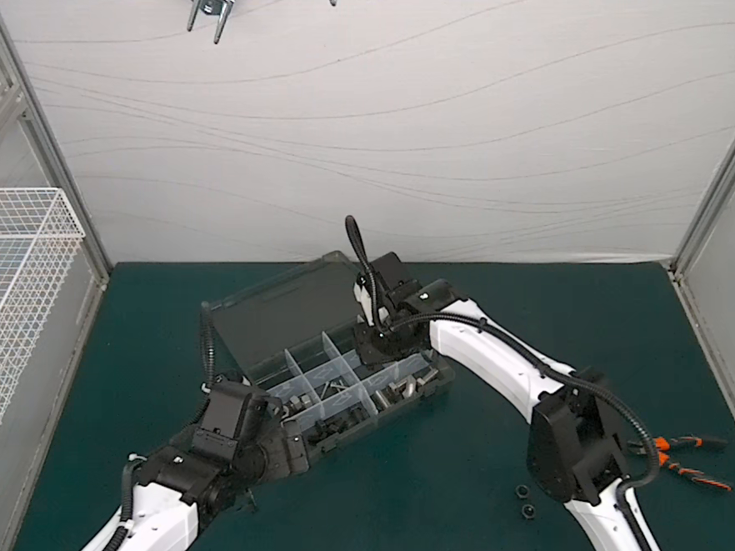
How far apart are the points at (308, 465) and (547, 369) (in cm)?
33.2
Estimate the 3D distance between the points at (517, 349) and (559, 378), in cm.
6.2
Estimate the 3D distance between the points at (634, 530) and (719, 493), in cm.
38.0
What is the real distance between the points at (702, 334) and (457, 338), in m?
0.73
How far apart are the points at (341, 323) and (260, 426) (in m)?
0.44
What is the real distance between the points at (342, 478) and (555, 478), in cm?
42.1
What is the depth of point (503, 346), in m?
0.69
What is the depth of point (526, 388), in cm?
64.7
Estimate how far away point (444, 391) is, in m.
1.04
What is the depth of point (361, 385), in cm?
99.6
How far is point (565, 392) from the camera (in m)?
0.65
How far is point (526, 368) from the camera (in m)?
0.67
